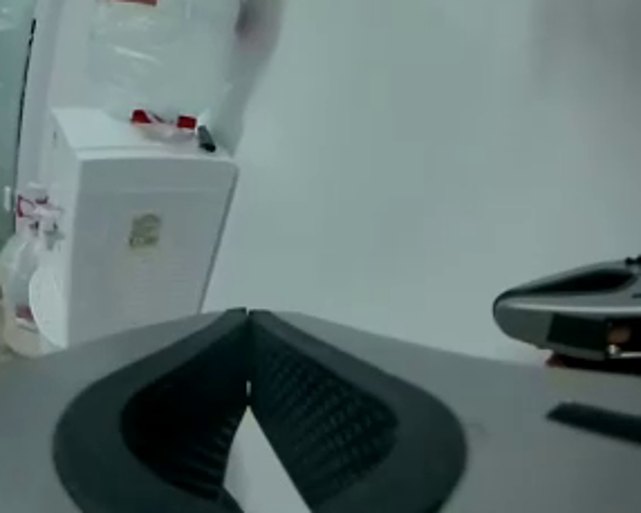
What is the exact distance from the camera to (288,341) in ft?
0.332

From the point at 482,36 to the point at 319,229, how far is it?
1.076 ft

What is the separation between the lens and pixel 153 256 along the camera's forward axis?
53.8cm

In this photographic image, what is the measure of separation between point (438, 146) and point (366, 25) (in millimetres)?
189

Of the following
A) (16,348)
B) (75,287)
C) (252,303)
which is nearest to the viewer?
(75,287)

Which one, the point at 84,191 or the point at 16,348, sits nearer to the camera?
the point at 84,191

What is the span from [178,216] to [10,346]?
0.886m

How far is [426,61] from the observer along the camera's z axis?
35.8 centimetres

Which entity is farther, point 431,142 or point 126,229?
point 126,229

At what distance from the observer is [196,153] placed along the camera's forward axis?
0.502m

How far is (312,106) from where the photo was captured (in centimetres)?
46.4

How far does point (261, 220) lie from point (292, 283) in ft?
0.383

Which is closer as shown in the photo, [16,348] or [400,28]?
[400,28]

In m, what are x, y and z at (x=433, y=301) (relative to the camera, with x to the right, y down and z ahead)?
(0.135, 0.056, 0.427)

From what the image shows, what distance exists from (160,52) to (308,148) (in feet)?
0.866

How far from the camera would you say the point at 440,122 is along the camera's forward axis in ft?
1.219

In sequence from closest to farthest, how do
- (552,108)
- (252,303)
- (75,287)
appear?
(552,108) → (75,287) → (252,303)

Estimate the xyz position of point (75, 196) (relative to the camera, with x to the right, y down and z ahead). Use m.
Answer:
(-0.325, -0.063, 0.376)

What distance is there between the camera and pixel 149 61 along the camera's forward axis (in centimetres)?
38.1

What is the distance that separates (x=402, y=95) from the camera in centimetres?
38.6

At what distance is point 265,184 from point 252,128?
10.2 cm

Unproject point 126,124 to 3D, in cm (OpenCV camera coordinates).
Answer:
(-31.7, -20.5, 46.5)

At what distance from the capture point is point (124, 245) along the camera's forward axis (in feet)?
1.578
